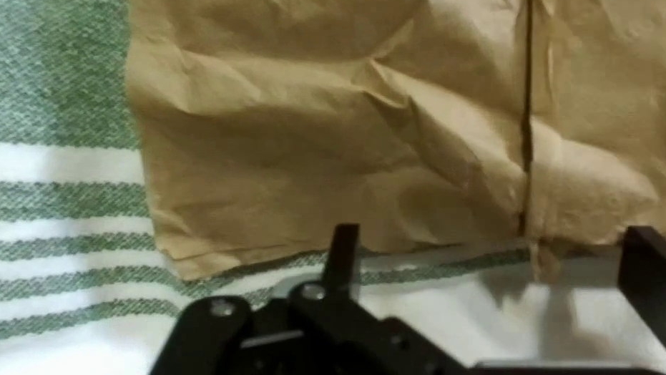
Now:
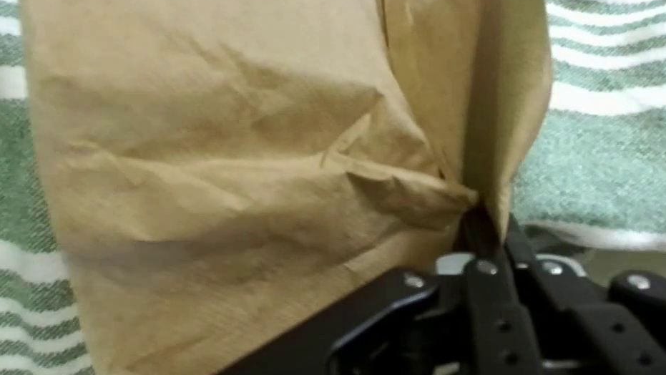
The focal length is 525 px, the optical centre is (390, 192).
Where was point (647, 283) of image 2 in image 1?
on the gripper
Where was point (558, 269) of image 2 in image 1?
on the gripper
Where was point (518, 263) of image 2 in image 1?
on the gripper
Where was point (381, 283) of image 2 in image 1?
on the gripper
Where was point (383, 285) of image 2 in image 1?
on the gripper
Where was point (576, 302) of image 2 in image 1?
on the gripper
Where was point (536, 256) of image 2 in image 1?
on the gripper
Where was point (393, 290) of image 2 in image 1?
on the gripper
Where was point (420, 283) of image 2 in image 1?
on the gripper
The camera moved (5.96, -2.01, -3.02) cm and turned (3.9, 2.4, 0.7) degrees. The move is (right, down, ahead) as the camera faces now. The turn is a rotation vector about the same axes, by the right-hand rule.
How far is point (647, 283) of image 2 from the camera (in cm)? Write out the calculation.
Same point in image 1: it moves with the camera, so can't triangulate
Estimated depth ≈ 11.8 cm
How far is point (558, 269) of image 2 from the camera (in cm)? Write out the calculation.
Same point in image 1: it moves with the camera, so can't triangulate
Estimated depth ≈ 12.8 cm
